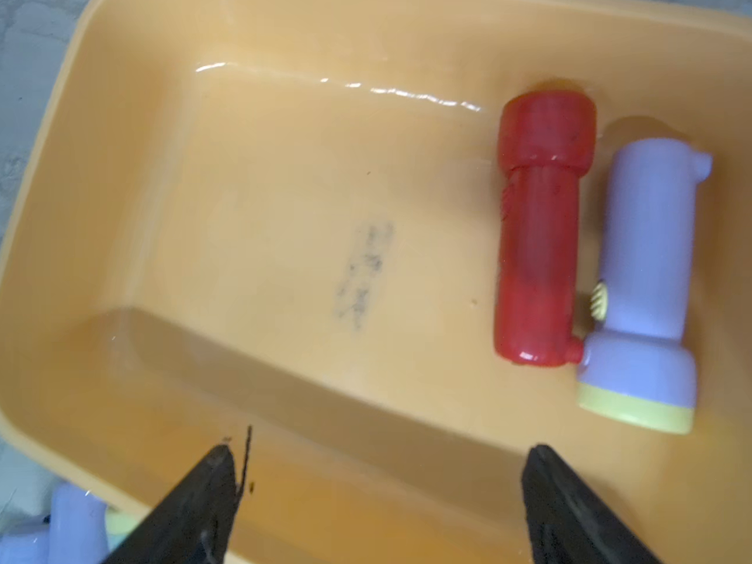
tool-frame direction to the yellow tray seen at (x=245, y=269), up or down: Down.
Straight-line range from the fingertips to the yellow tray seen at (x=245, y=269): 0.187 metres.
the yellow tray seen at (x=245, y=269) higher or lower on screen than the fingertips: Higher.
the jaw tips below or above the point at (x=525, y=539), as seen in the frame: Above.
